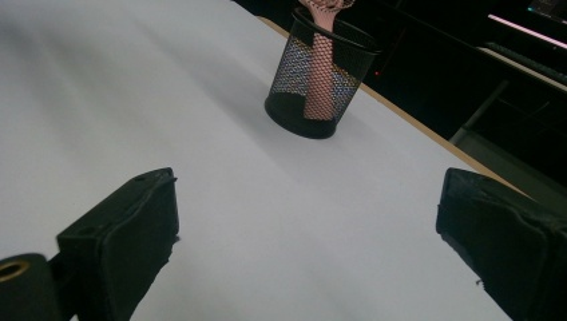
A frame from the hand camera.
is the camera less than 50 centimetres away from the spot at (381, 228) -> yes
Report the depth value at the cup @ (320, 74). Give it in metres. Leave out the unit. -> 0.257
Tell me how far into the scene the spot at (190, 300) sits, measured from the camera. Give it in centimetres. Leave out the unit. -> 13.8
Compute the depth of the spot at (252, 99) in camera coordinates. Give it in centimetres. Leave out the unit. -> 31.3
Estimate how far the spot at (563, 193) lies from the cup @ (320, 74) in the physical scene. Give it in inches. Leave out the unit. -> 63.0
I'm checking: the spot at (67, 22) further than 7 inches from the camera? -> yes
